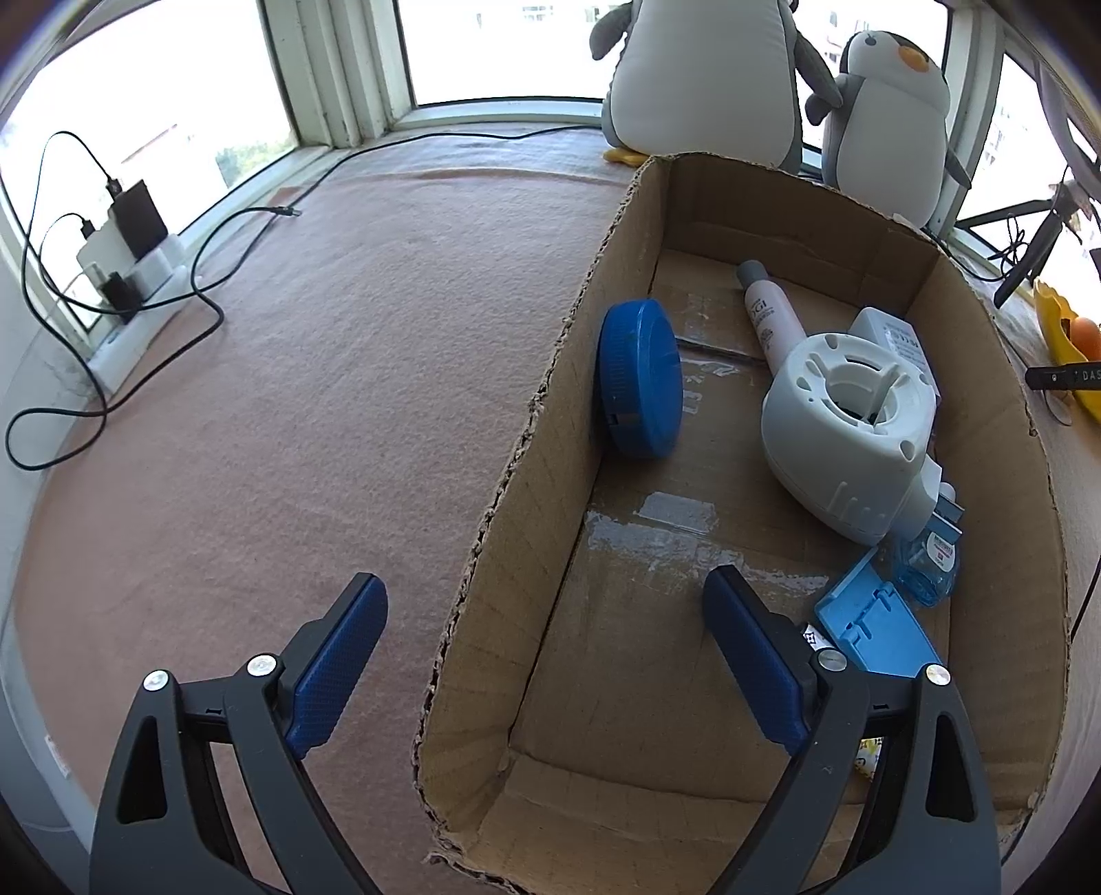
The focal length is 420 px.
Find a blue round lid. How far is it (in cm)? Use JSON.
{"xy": [636, 359], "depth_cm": 10.9}
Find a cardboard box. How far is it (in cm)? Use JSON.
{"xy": [590, 747], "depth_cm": 9.7}
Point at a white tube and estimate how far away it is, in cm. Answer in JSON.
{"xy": [777, 328], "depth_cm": 14.6}
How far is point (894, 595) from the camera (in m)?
0.101
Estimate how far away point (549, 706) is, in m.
0.104
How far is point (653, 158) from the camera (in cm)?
15.6
